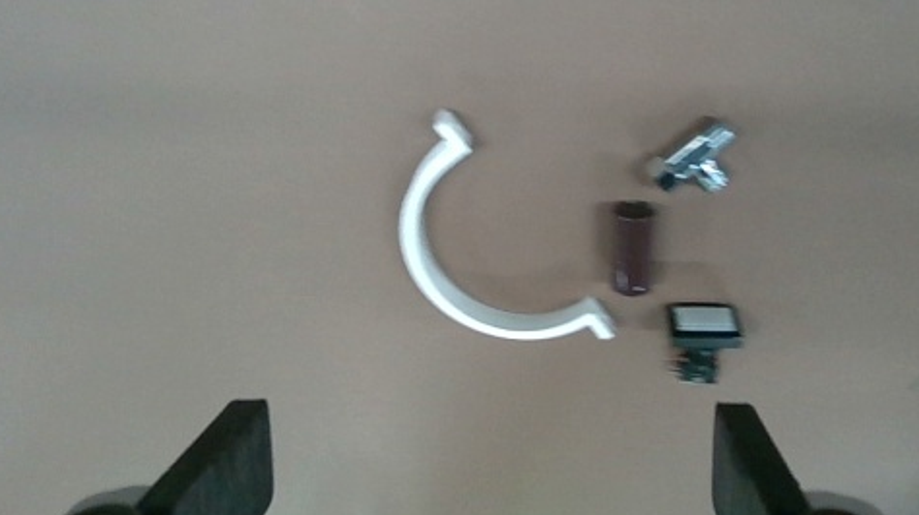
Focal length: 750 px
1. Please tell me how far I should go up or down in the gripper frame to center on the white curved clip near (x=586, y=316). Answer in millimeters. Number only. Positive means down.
83
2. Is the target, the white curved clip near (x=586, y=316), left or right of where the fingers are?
right
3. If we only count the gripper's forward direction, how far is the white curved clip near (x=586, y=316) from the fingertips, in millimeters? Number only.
373
